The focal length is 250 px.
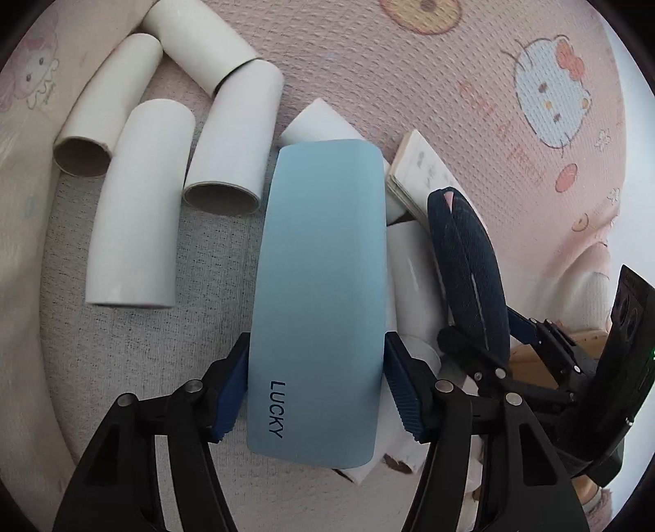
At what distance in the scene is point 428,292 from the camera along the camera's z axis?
14.5 centimetres

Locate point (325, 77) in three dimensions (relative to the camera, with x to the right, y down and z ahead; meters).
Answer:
(0.000, -0.127, 0.127)

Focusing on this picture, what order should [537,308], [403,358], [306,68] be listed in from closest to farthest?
[403,358] → [306,68] → [537,308]

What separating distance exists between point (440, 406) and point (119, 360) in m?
0.126

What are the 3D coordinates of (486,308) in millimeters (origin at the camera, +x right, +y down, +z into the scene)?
(92, 21, 122)

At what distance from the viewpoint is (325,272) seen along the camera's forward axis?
96 millimetres

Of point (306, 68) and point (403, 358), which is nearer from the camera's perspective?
point (403, 358)

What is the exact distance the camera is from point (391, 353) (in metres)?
0.094

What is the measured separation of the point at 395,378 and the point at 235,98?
0.468 ft

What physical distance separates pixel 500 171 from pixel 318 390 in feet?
1.027

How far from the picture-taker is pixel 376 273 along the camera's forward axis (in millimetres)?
97

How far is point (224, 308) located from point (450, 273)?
12.1cm

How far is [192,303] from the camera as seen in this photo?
0.339 feet

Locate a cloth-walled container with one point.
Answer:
(24, 245)

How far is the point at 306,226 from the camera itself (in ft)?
0.333

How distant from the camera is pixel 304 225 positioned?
0.102m

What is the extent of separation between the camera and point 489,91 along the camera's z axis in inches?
6.13

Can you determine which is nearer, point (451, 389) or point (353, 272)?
point (451, 389)
